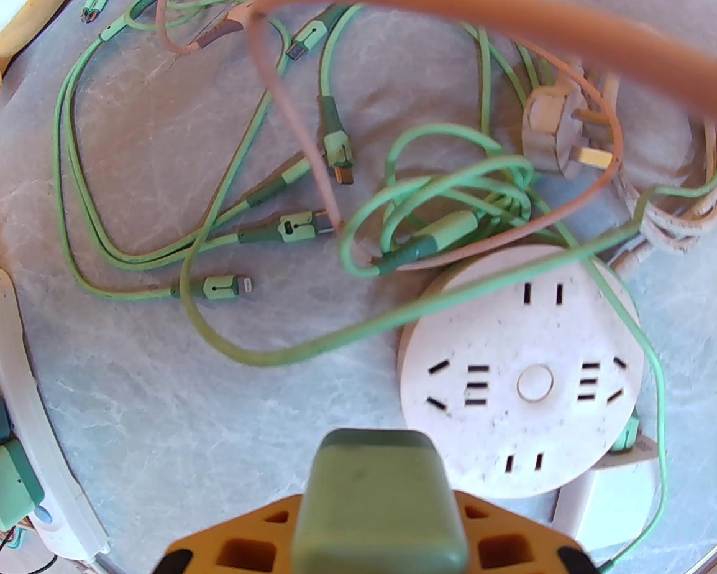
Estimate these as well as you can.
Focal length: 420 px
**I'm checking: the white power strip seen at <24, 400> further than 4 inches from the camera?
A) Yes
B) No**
A

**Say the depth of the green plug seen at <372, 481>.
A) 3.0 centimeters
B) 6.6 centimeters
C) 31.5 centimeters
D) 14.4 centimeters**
B

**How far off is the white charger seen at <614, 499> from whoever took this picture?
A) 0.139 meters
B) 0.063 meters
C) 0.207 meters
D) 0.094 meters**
A

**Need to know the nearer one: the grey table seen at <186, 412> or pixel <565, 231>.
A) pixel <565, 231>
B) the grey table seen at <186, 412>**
A

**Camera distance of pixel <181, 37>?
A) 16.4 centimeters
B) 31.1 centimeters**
A

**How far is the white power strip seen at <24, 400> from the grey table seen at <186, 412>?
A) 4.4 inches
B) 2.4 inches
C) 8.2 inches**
A

